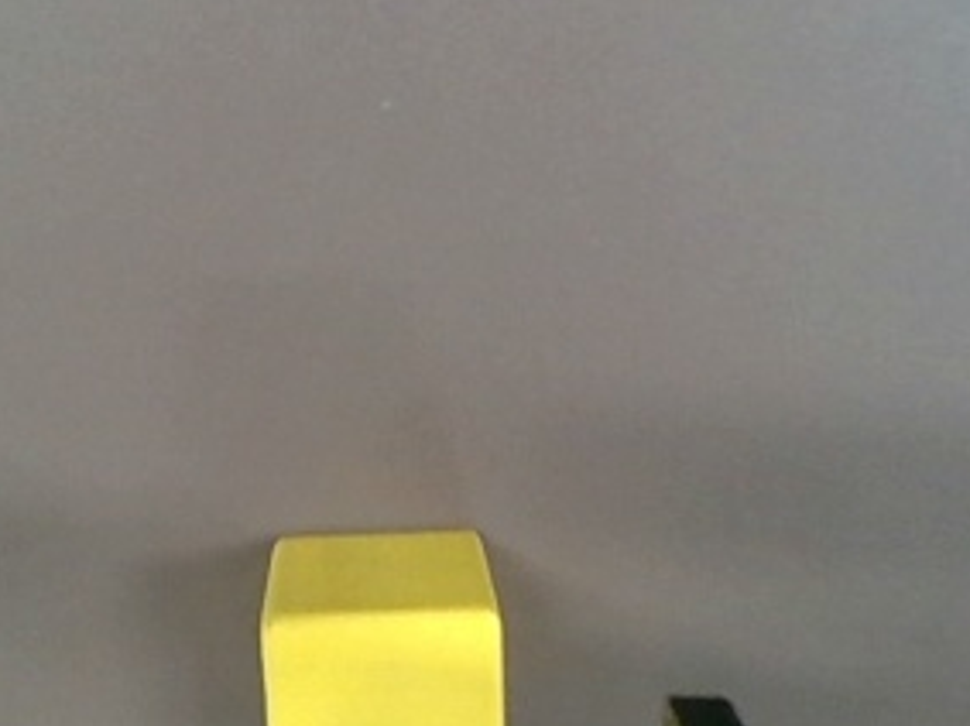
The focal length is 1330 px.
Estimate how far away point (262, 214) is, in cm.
30.3
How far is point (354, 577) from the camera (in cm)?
28.9
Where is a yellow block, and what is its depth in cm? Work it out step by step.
Position in the image: (378, 621)
Endpoints: (266, 687), (502, 679)
Size in the image = sqrt((502 - 266)^2 + (687 - 679)^2) = 236 px
True size ≈ 4.8 cm
Depth = focal length * true size / size in the image = 1330 * 4.8 / 236 = 27.1 cm
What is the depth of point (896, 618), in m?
0.32
